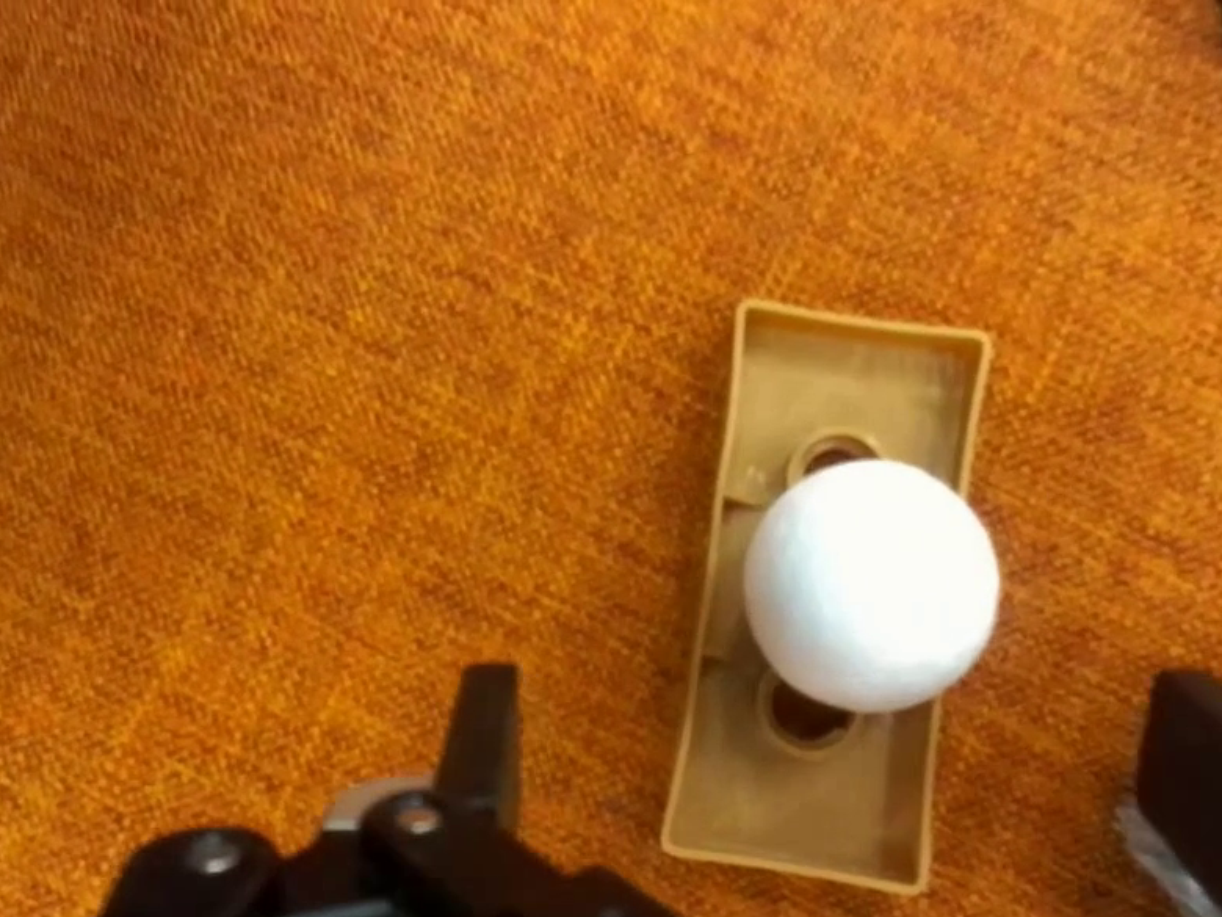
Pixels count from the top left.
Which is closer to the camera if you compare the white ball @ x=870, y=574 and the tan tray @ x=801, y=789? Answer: the white ball
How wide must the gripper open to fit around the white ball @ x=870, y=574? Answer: 3.5 cm
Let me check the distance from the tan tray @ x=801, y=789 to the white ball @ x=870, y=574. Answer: 5.0 cm
